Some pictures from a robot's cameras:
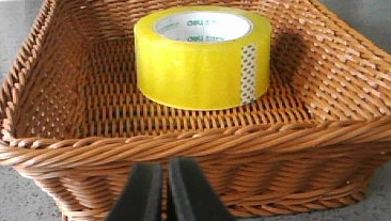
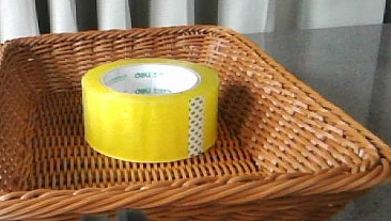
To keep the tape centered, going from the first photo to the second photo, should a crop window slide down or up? Down
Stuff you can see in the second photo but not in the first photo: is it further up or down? Up
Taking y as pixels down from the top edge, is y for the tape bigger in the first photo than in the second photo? No
